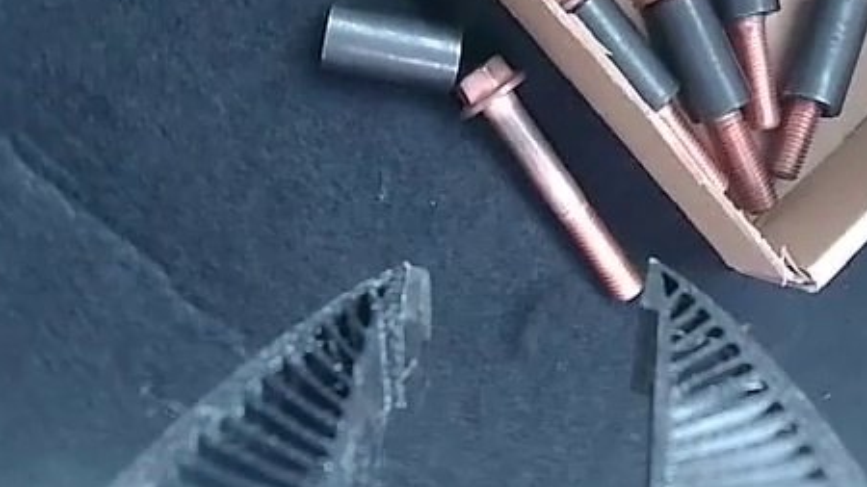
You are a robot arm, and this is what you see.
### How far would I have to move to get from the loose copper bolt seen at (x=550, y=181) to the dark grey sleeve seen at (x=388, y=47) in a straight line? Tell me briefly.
Somewhere around 5.6cm.

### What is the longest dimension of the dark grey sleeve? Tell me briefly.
close to 3.5cm

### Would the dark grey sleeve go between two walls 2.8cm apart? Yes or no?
yes

